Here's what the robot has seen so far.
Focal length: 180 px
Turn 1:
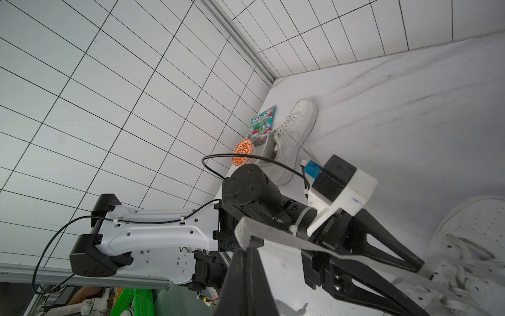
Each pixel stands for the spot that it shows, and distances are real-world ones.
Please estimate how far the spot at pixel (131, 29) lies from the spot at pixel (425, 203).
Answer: 87.4 cm.
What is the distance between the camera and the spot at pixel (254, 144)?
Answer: 72.9 cm.
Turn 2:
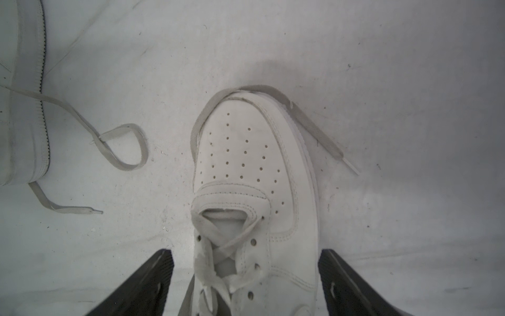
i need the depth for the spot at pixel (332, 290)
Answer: 8.3 cm.
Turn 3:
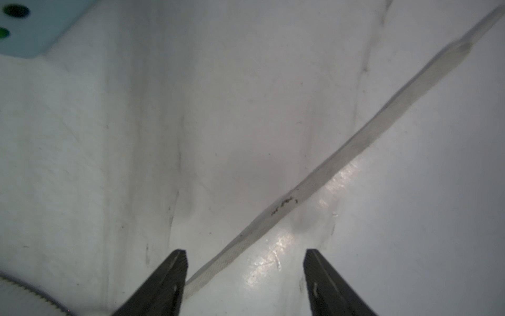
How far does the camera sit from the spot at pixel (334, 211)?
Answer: 10.2 cm.
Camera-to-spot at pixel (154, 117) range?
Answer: 10.3 cm.
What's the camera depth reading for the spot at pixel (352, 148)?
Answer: 9.3 cm.
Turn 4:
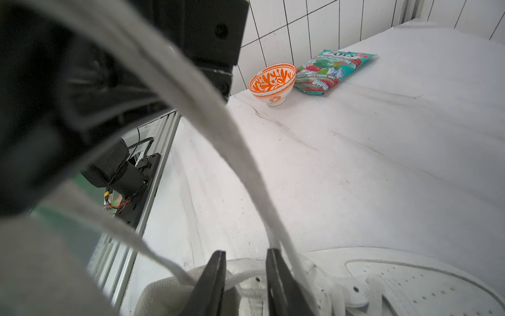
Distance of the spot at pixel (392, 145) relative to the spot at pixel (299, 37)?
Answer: 39.1 cm.
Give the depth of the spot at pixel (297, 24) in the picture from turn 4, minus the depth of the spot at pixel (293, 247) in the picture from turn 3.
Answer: 37.3 cm.
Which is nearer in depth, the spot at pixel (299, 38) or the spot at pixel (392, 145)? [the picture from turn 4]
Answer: The spot at pixel (392, 145).
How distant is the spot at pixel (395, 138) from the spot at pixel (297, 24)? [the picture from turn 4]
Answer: 38.9 cm.
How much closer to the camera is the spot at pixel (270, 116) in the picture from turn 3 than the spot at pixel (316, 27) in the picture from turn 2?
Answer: 5.6 cm.
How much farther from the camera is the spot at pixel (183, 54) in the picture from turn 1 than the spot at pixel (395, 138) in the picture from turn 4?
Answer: 40.1 cm.
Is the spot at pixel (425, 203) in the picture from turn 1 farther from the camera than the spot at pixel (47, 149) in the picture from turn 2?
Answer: Yes.
